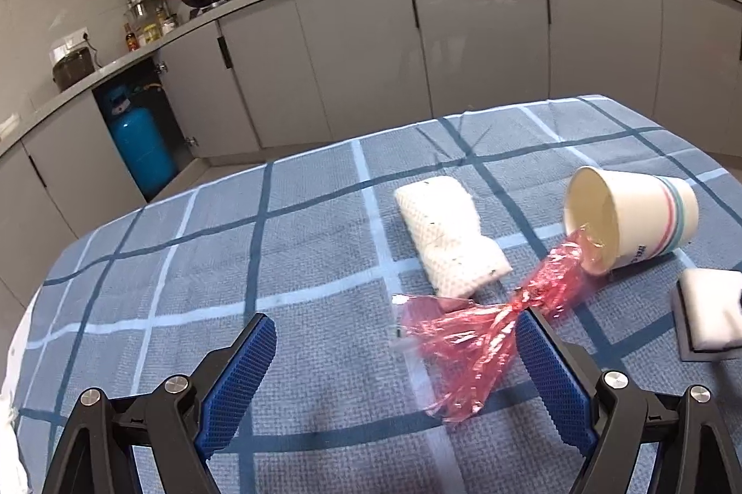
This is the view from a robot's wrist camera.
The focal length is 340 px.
**Question:** Give me the width of the white cloth seen at (458, 257), please.
(1) 0.046 m (2) 0.383 m (3) 0.093 m (4) 0.189 m
**Answer:** 1

**Question:** In terms of depth, which comes first from the camera: the red cellophane wrapper seen at (465, 342) or the white cloth seen at (458, 257)?
(1) the red cellophane wrapper (2) the white cloth
**Answer:** 1

**Question:** Roughly how far is the white cloth seen at (458, 257) from the red cellophane wrapper seen at (465, 342) in the actual scene?
(1) 0.062 m (2) 0.035 m
**Answer:** 1

**Question:** The blue gas cylinder seen at (139, 141) and the paper cup seen at (641, 216): which one is nearer to the camera?
(1) the paper cup (2) the blue gas cylinder
**Answer:** 1

